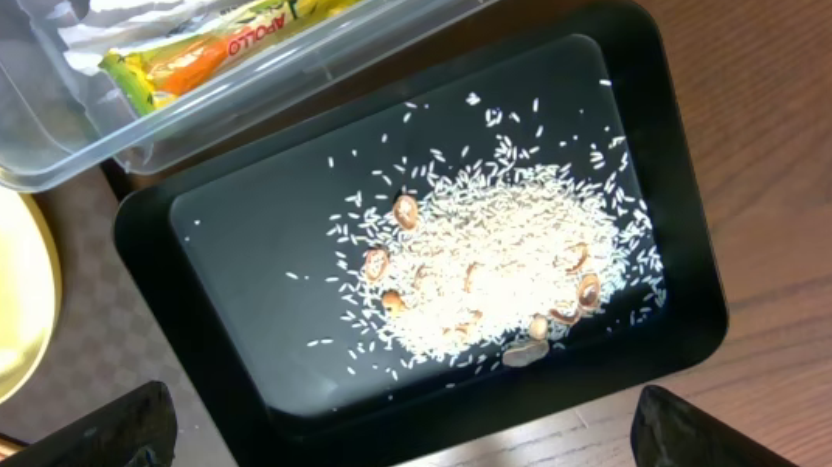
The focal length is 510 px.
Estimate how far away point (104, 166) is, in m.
0.274
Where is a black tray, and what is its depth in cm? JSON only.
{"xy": [317, 424], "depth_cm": 31.5}
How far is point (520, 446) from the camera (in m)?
0.319
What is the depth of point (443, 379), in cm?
30.4
